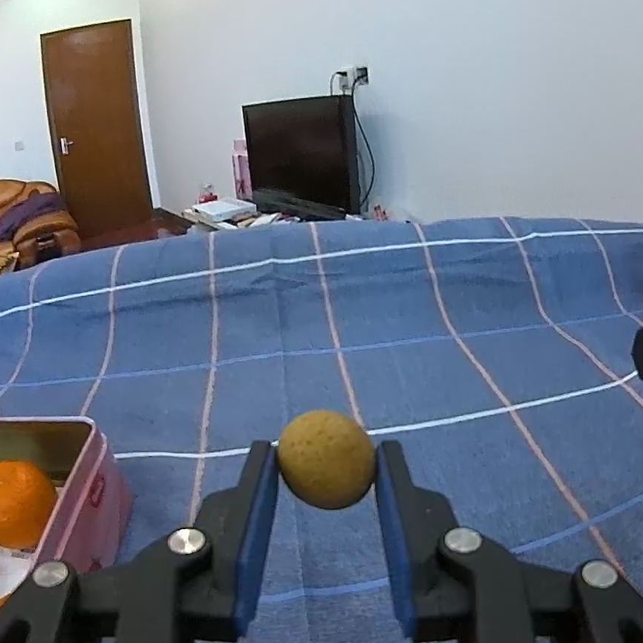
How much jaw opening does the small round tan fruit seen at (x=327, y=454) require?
0.024 m

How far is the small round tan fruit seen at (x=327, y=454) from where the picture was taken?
0.109 m

